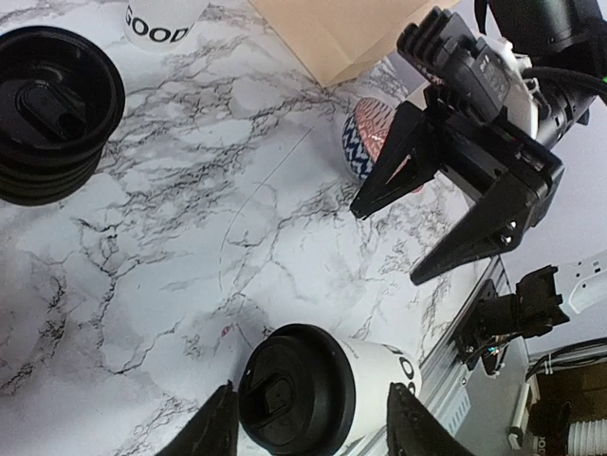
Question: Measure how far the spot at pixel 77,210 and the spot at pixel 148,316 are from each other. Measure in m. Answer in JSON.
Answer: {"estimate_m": 0.084}

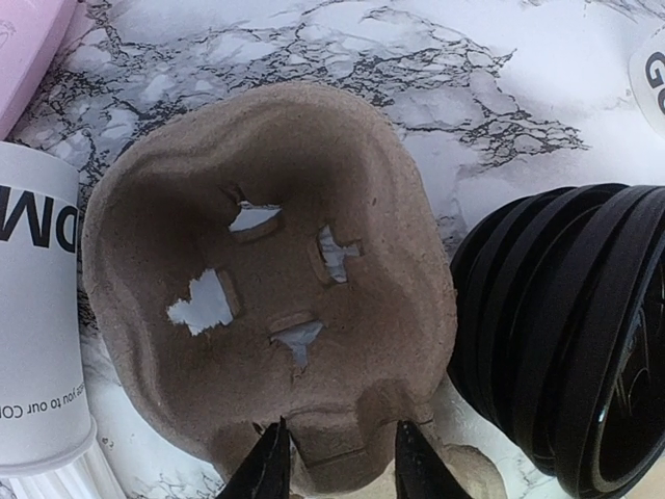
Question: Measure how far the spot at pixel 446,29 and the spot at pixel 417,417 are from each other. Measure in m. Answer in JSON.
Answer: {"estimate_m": 0.156}

